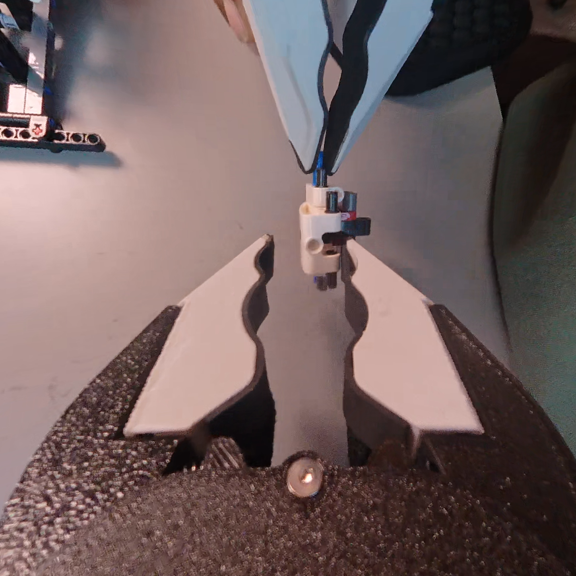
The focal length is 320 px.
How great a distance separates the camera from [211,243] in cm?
18.9

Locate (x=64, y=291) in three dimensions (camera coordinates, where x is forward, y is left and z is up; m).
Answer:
(0.177, 0.114, -0.001)

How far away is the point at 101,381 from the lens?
0.076 metres

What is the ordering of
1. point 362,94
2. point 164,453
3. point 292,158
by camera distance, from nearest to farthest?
point 164,453, point 362,94, point 292,158

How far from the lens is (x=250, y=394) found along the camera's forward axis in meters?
0.072

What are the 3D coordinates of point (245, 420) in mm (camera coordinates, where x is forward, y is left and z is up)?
(73, 9, -29)

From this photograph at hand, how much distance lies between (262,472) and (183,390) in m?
0.027

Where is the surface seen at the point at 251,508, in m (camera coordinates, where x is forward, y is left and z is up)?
(0.051, 0.005, -0.033)

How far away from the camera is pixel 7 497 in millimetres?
157

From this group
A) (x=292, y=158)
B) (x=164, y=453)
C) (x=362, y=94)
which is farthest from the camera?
(x=292, y=158)

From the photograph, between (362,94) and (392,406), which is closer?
(392,406)

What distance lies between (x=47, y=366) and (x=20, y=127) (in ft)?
0.418

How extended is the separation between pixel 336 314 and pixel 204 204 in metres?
0.102

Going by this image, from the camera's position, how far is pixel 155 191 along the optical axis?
0.631 feet

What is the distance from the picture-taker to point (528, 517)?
0.162ft

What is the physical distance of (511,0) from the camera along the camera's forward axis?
0.230 m

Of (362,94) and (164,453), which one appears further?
(362,94)

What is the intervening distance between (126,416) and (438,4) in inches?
5.78

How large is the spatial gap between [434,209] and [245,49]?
0.563ft

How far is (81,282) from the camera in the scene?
178mm

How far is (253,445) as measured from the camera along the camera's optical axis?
16.8cm

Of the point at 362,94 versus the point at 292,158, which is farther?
the point at 292,158
